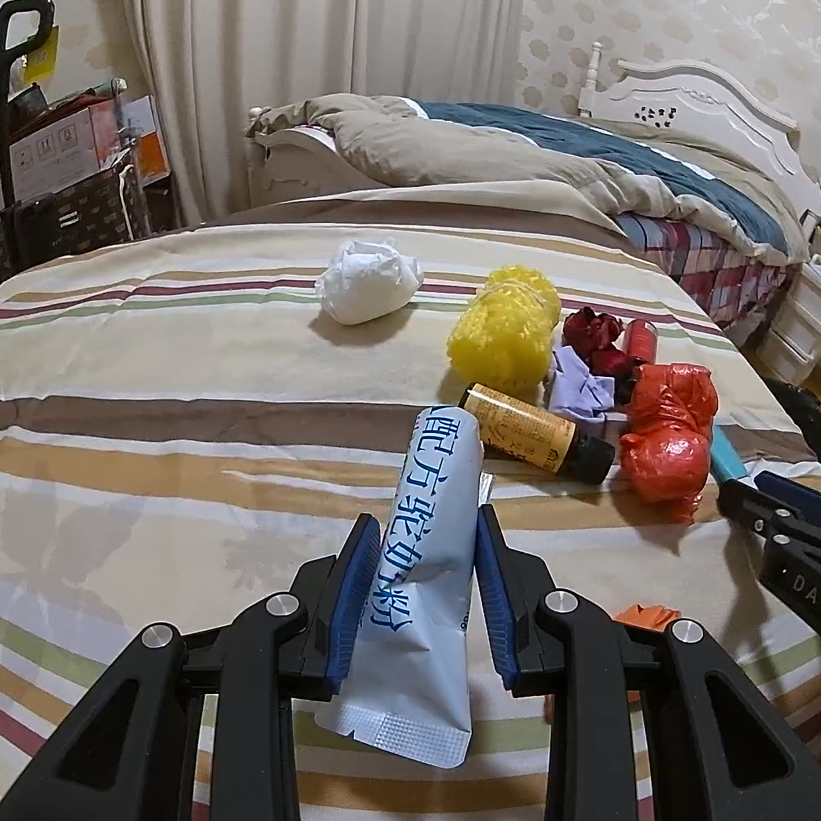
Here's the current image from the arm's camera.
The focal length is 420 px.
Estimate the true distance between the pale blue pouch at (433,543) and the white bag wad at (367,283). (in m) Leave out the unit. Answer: 0.165
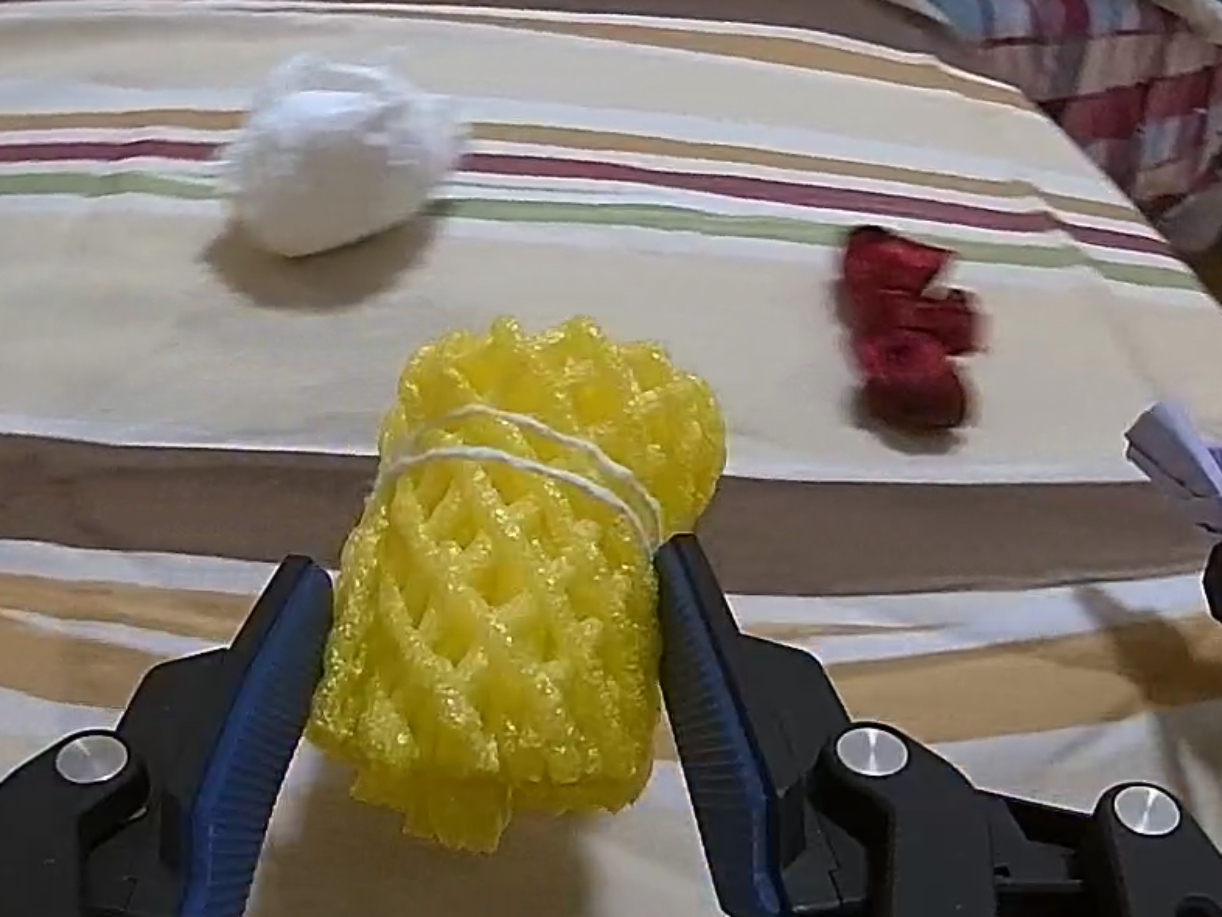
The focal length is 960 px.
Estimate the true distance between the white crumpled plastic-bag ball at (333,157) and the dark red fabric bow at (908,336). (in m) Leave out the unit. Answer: 0.144
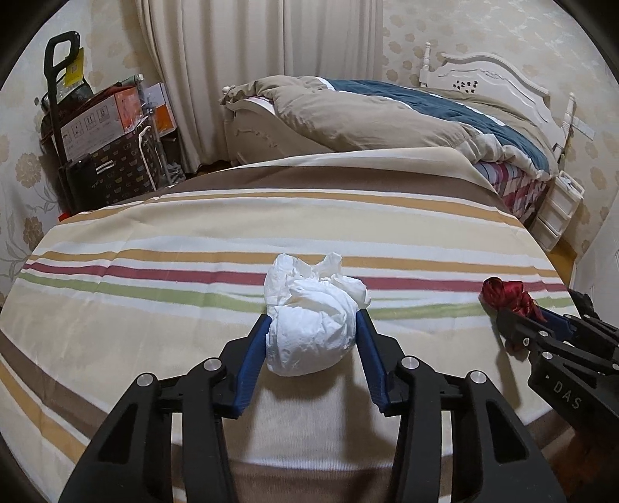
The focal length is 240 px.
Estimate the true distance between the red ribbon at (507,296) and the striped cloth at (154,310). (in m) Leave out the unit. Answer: 0.253
